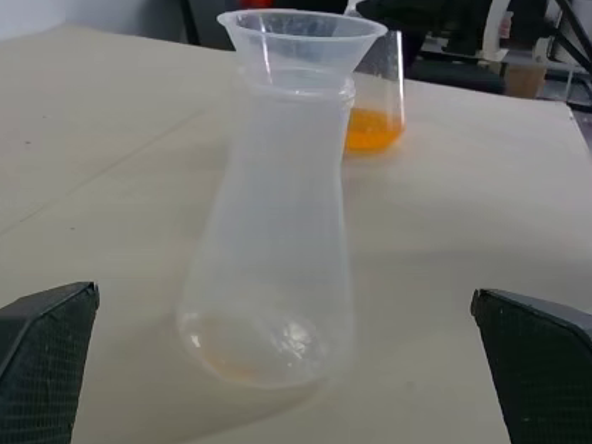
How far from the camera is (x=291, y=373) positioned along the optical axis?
0.840 feet

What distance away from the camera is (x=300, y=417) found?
238mm

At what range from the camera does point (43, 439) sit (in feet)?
0.230

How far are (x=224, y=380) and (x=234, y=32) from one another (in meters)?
0.147

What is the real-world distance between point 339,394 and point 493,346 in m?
0.162

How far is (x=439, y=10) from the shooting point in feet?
1.389

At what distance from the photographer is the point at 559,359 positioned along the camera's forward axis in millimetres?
78

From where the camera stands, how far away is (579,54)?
1.312 feet

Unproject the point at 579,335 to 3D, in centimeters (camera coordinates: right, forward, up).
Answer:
(3.7, 7.6, -1.5)

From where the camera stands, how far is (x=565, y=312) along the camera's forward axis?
8.4 cm

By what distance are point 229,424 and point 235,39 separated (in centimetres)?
15.3

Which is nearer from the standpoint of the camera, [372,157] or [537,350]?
[537,350]

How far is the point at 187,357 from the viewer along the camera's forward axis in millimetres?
259

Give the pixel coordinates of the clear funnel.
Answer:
[302,39]

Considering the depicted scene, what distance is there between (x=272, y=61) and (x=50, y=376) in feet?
0.488

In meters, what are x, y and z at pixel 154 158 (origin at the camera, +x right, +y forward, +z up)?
(-0.122, 0.479, 0.054)
